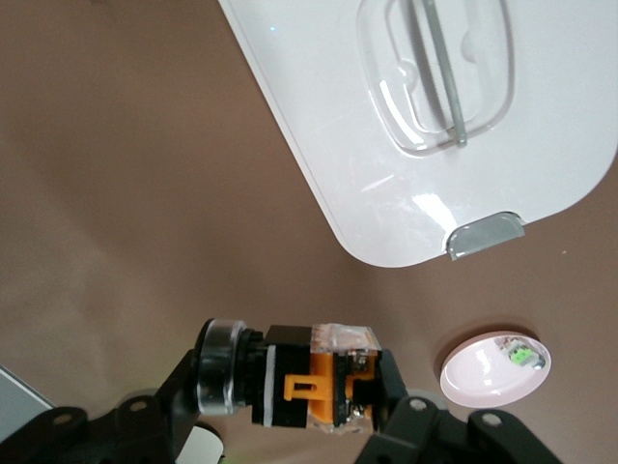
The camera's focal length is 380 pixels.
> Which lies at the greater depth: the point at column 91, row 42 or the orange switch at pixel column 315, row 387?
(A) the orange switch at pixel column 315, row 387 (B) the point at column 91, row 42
B
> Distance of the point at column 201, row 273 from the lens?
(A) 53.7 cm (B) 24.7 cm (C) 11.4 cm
A
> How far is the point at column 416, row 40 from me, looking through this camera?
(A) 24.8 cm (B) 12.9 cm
A
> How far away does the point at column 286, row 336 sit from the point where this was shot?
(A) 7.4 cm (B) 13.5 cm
B
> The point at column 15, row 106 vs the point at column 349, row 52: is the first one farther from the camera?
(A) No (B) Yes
B
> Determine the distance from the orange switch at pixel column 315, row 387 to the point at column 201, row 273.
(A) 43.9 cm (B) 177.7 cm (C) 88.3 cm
A
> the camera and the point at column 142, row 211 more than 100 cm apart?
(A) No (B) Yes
A
